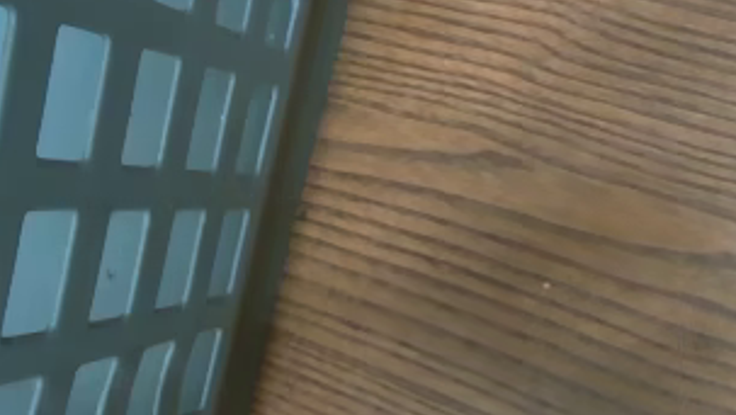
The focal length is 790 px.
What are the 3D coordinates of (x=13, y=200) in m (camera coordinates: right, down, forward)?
(-0.064, -0.001, 0.161)

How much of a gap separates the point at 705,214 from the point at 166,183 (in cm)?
14.8

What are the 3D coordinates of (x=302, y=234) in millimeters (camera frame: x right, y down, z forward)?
(-22, 10, 287)

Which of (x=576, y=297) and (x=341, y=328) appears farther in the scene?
(x=341, y=328)

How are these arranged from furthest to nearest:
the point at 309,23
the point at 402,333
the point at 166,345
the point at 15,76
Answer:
the point at 402,333 → the point at 309,23 → the point at 166,345 → the point at 15,76

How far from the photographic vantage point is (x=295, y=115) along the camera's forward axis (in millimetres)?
251

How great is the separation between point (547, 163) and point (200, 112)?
105 millimetres

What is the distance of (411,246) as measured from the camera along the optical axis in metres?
0.267

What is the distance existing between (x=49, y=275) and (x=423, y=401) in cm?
13.1

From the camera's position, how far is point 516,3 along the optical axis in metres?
0.252

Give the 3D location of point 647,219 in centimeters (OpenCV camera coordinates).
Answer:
(8.4, 0.3, 22.9)

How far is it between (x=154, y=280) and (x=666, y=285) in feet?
0.465

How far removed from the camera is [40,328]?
17.5 centimetres

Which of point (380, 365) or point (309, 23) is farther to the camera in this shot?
point (380, 365)

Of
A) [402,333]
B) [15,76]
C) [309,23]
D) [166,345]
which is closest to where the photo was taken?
[15,76]

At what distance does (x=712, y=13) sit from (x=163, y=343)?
0.180 metres

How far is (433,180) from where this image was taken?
0.263 meters

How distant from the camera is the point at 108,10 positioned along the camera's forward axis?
170 millimetres

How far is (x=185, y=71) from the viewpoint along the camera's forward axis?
7.69 inches

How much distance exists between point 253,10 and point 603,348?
139mm

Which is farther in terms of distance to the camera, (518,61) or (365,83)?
(365,83)

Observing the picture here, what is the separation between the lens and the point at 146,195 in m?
0.195

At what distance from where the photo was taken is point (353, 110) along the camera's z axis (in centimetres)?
27.9
